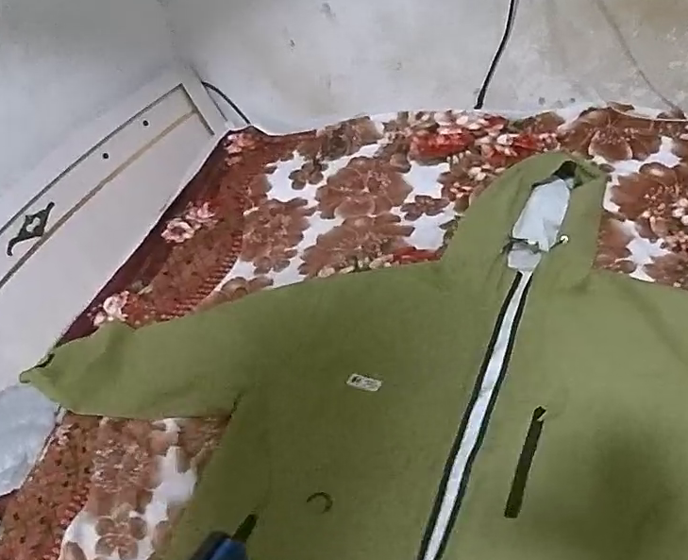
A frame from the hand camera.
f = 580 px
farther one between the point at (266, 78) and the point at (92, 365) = The point at (266, 78)
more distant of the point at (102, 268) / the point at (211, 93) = The point at (211, 93)
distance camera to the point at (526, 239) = 86.0 cm
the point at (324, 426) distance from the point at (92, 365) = 49.8 cm
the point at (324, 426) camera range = 73.0 cm
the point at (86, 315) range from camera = 114.5 cm
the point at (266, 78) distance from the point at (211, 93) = 19.1 cm
